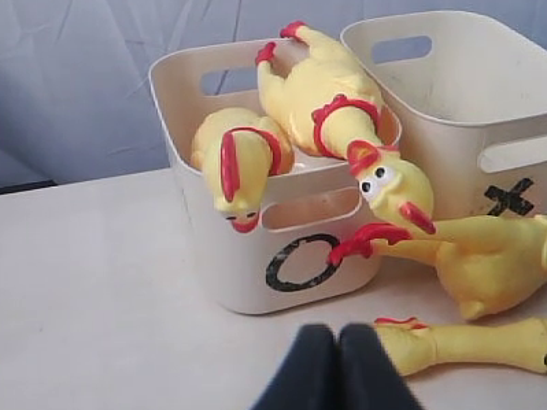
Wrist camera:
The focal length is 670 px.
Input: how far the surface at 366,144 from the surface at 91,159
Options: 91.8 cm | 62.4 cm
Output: 62.4 cm
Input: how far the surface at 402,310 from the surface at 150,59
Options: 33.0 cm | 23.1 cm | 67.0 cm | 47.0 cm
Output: 47.0 cm
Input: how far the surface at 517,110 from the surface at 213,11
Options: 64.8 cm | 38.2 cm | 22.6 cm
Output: 38.2 cm
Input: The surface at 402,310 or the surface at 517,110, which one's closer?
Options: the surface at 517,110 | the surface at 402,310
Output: the surface at 402,310
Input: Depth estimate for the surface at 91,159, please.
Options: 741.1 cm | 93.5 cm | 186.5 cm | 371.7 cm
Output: 93.5 cm
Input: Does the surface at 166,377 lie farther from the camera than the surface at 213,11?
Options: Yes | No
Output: No
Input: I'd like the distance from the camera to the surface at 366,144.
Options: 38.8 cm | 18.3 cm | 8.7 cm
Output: 38.8 cm
